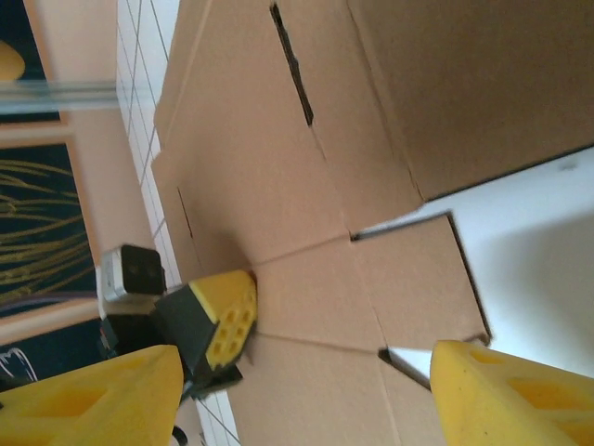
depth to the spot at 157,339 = 25.3 centimeters
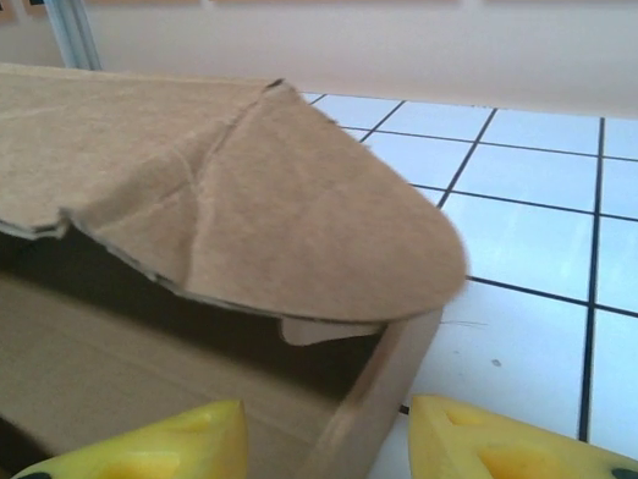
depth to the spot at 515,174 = 38.0 centimeters
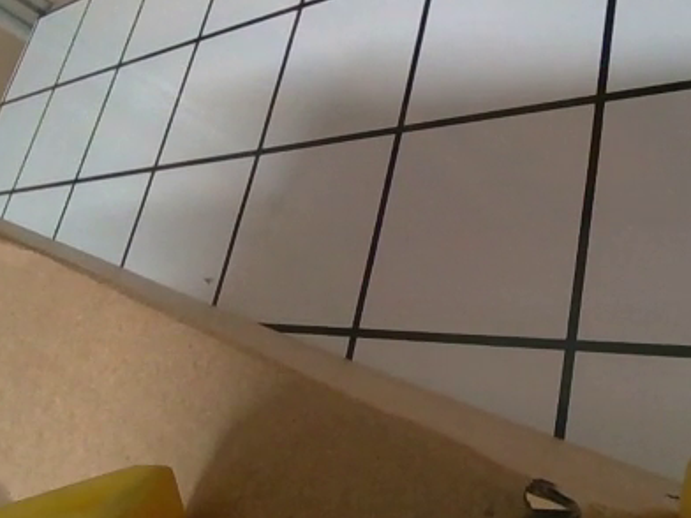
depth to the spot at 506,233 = 27.2 centimeters
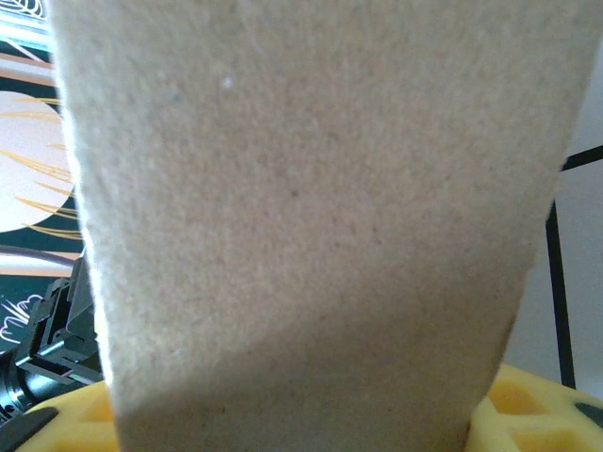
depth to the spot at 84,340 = 19.8 centimeters
